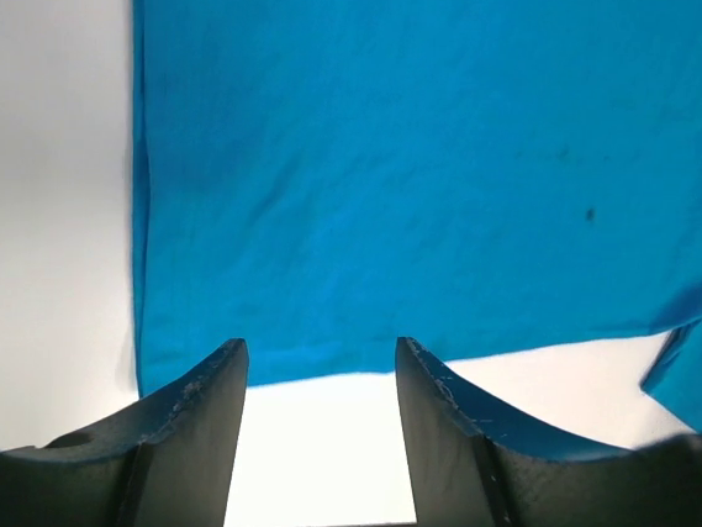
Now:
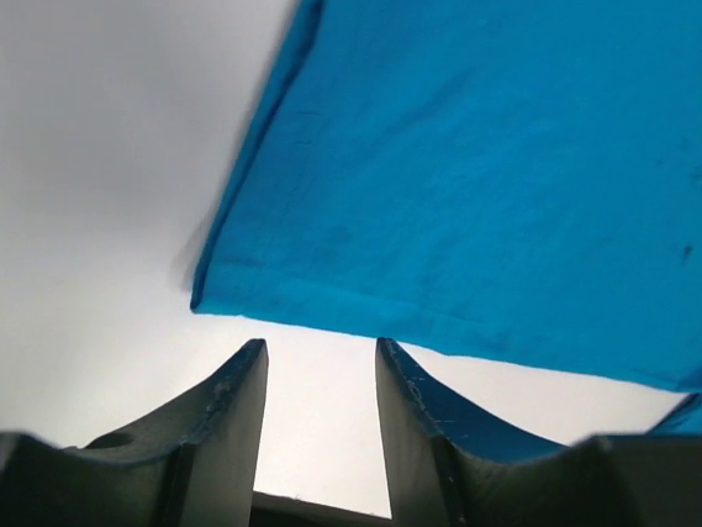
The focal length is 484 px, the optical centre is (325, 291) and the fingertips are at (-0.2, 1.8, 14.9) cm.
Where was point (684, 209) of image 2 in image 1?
[566, 183]
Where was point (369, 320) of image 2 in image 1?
[301, 366]
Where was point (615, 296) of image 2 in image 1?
[535, 275]
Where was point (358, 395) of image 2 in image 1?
[315, 430]
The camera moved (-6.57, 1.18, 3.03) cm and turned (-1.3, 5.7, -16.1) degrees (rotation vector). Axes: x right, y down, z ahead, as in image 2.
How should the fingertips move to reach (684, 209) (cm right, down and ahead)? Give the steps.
Match in image 1: (566, 183)
Lens distortion: small
Without the rotation = (566, 183) rotated by (1.3, -5.7, 16.1) degrees = (531, 238)
Parallax in x = 531 - 684 = -153 px
Pixels from centre = 531 - 325 = 206 px
Depth = (focal length * move right - pixels from centre * move ahead) / parallax = (484 * (-6.57) - 206 * 3.03) / (-153) = (-3179.88 - 624.18) / (-153) = -3804.06 / (-153) = 24.9 cm
Right of the camera: about 18.8 cm
Down from the camera: about -4.3 cm
From the fingertips = (right, down, depth) - fingertips = (18.8, -4.3, 24.9) - (-0.2, 1.8, 14.9) = (19.0, -6.1, 10.0) cm
Would closing now pinch that exact spot? no
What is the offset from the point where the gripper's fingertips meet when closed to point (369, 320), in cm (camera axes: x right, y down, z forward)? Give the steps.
Match in image 1: (301, 366)
Lens distortion: small
Without the rotation = (301, 366) rotated by (1.3, -5.7, 16.1) degrees = (235, 339)
Parallax in x = 235 - 369 = -134 px
Pixels from centre = 235 - 325 = -90 px
Depth = (focal length * move right - pixels from centre * move ahead) / parallax = (484 * (-6.57) - (-90) * 3.03) / (-134) = (-3179.88 - (-272.7)) / (-134) = -2907.18 / (-134) = 21.7 cm
Right of the camera = (x - centre x) * depth / focal length = (369 - 325) * 21.7 / 484 = 2.0 cm
Down from the camera = (y - centre y) * depth / focal length = (320 - 291) * 21.7 / 484 = 1.3 cm
From the fingertips = (right, down, depth) - fingertips = (2.0, 1.3, 21.7) - (-0.2, 1.8, 14.9) = (2.2, -0.5, 6.8) cm
Would closing now pinch that exact spot? no
